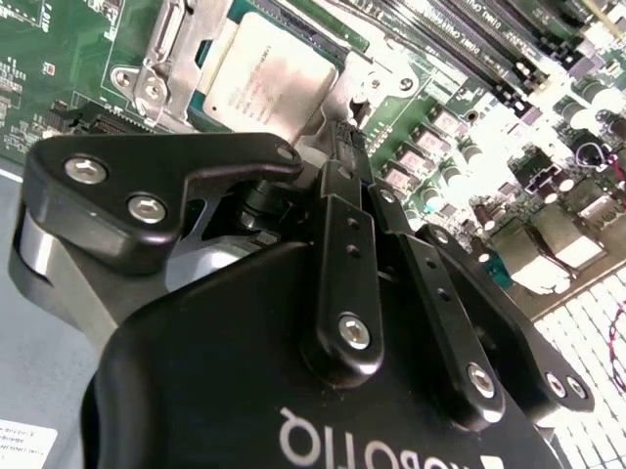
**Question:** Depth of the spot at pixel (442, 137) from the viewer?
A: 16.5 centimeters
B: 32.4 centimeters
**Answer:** A

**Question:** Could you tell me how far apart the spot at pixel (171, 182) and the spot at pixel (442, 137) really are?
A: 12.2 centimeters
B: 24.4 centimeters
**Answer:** A

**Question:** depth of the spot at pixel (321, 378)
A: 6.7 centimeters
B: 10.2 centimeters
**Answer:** A

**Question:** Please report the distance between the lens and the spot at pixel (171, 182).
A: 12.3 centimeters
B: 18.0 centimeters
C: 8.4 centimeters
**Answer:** C

